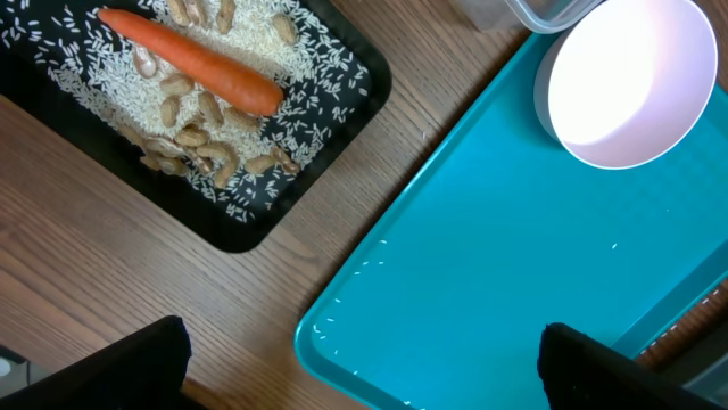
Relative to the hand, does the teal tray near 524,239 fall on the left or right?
right
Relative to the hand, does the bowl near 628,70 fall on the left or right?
right
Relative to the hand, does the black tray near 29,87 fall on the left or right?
left
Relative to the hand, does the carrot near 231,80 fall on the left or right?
left
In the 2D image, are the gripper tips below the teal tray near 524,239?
yes
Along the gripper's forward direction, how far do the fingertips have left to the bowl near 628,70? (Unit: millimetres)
around 233 mm
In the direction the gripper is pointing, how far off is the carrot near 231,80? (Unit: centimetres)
around 19.7 cm
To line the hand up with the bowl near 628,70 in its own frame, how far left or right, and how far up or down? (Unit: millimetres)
206 mm right, 42 mm up
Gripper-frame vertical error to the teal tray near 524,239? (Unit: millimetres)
104 mm down
